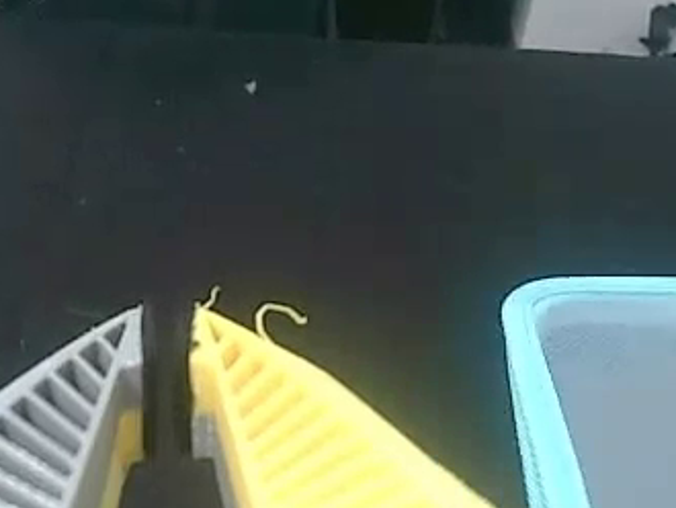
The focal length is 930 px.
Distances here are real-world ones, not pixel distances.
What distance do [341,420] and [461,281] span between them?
22.8cm

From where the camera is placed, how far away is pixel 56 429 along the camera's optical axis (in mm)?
102

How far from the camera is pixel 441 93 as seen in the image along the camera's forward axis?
0.43 m

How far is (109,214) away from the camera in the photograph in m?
0.34

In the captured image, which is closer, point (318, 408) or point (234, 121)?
point (318, 408)

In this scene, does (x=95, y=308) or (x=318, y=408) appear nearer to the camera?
(x=318, y=408)

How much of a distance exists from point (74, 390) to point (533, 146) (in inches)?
12.51

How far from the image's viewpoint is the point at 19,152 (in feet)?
1.19

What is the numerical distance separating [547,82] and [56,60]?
230 mm

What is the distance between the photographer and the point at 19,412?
0.10m

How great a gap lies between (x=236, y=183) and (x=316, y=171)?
0.03 m

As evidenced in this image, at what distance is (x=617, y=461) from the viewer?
11.03 inches

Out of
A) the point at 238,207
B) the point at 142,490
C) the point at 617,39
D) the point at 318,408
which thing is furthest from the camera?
the point at 617,39

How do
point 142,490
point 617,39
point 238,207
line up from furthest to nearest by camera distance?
point 617,39
point 238,207
point 142,490

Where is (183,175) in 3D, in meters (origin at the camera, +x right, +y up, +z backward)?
(-0.061, 0.031, -0.362)

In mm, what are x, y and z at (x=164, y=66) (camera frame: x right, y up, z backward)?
(-81, 87, -425)

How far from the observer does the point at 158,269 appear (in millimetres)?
320

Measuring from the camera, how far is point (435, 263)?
0.34 m

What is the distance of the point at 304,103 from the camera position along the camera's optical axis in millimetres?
410

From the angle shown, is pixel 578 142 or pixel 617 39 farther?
pixel 617 39

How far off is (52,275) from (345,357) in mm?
104

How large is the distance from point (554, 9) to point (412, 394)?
4.855 ft

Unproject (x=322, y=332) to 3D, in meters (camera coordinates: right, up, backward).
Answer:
(-0.005, -0.025, -0.305)
